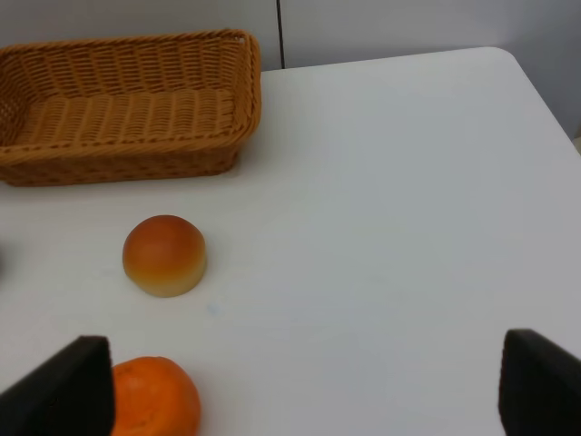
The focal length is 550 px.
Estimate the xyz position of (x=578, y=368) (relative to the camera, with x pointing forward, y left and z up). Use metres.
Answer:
(0.097, -0.051, -0.026)

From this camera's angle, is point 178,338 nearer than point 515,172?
Yes

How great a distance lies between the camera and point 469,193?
0.508 meters

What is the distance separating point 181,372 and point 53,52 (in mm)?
416

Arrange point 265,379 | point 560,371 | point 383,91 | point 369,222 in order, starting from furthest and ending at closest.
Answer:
point 383,91 → point 369,222 → point 265,379 → point 560,371

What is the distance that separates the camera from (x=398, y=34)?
659 mm

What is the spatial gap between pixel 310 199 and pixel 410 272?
0.397ft

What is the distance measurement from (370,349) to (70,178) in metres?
0.332

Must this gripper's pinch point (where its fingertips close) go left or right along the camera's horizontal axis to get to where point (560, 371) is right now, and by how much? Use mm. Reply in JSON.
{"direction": "right", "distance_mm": 43}

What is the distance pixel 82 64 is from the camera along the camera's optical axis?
61.4cm

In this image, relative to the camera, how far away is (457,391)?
0.384 meters

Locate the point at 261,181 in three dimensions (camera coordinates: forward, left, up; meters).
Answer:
(0.540, 0.027, 0.040)

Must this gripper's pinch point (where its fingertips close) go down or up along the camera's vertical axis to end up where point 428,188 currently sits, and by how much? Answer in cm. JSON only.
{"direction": "up", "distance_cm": 6.2}

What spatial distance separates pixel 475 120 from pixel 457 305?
0.235 metres

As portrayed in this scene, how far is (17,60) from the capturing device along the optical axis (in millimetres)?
602

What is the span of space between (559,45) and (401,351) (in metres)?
0.482

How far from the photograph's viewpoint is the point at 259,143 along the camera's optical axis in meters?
0.578

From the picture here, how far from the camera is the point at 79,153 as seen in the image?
18.79 inches

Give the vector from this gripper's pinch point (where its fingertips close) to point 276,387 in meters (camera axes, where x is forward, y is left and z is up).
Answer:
(0.276, 0.014, -0.089)

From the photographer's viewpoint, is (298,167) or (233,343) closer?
(233,343)

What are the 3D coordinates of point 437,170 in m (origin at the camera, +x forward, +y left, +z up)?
(0.532, -0.144, 0.050)

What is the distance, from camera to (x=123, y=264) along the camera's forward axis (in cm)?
44.4

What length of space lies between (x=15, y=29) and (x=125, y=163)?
0.256 meters

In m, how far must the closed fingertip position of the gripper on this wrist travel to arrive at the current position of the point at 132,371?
0.262

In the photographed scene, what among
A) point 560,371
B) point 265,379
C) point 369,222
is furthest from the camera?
point 369,222

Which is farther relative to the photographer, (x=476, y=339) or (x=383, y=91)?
(x=383, y=91)

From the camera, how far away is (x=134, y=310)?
0.449 meters
